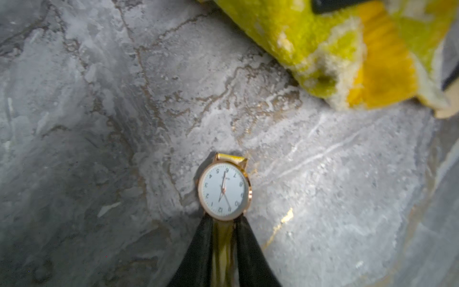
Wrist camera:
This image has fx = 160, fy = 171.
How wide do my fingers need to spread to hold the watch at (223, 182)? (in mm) 29 mm or so.
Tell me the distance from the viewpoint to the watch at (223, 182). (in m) Roughly 0.09 m from the viewpoint.
